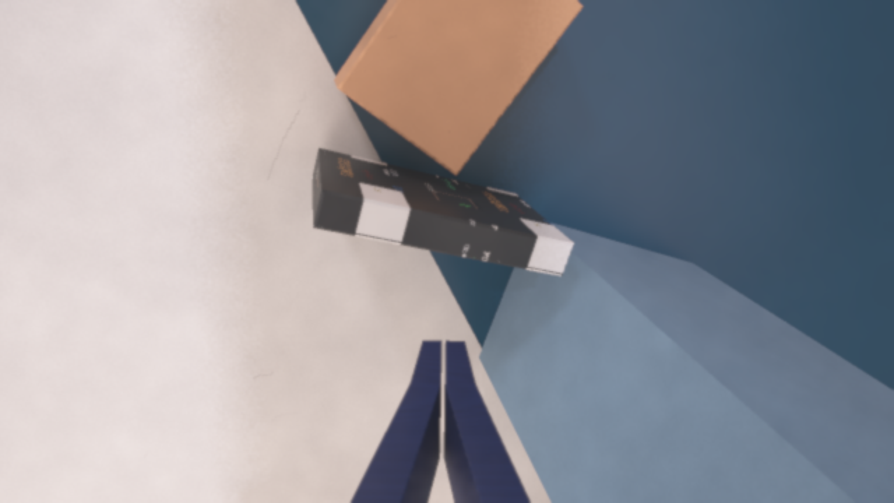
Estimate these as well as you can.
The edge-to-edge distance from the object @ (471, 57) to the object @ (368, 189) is 7mm.
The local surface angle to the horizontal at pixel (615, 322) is 90°.
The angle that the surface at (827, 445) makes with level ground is 90°.
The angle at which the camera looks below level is 65°.
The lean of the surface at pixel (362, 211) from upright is 90°.
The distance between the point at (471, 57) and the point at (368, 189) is 53mm.
